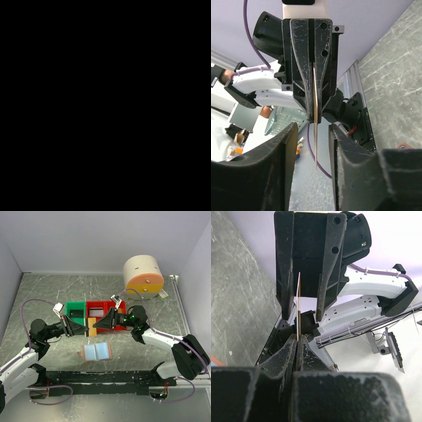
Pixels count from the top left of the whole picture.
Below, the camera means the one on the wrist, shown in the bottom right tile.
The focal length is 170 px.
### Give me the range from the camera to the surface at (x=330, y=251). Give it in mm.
Depth: 185 mm.

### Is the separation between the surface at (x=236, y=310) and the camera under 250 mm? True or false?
false

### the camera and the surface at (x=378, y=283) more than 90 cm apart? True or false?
false

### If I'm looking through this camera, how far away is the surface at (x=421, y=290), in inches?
The depth is 32.8 in.

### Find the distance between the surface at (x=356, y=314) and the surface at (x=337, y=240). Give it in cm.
Best guess: 34.2 cm.

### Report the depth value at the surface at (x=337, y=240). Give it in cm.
18.9 cm or so.

